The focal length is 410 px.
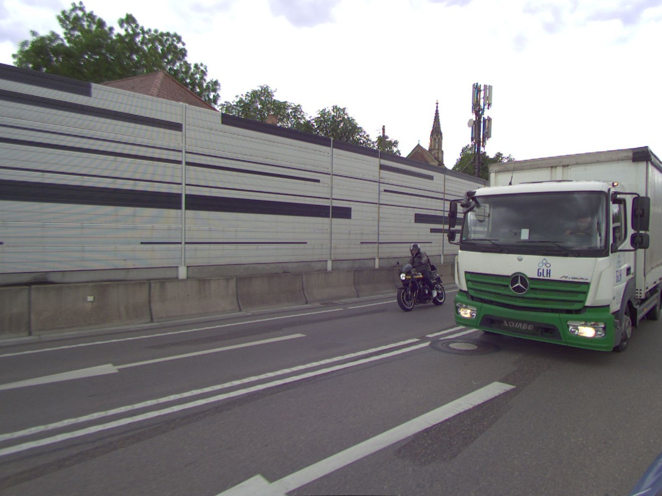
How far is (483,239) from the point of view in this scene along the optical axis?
21.0 feet

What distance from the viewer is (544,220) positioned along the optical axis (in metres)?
7.06

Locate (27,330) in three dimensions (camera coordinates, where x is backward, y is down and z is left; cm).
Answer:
(-754, 141, 535)

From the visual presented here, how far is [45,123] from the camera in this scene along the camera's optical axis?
886cm

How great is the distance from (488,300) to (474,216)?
1.35 m

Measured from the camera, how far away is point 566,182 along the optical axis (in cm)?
569

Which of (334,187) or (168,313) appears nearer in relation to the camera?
(168,313)

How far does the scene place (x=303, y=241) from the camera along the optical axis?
13257 millimetres

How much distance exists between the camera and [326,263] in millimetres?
13954

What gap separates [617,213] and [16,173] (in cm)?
1073

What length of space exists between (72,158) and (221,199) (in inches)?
137

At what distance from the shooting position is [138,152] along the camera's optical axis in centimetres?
997

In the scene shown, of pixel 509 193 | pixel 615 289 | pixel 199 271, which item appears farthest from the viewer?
pixel 199 271

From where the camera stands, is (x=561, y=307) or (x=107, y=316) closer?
(x=561, y=307)

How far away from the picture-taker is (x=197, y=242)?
35.9 feet

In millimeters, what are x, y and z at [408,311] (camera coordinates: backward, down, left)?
(-9948, 1482, -1886)

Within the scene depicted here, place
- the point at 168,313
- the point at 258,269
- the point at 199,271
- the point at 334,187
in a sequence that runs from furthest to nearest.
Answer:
1. the point at 334,187
2. the point at 258,269
3. the point at 199,271
4. the point at 168,313

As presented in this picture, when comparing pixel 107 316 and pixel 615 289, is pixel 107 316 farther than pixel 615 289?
Yes

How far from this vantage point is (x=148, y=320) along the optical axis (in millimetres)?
8759

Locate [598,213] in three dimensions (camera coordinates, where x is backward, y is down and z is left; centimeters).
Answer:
(-631, -52, -425)

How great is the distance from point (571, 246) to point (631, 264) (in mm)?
1144

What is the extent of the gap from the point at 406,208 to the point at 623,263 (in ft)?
38.2

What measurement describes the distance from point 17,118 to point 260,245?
6106mm
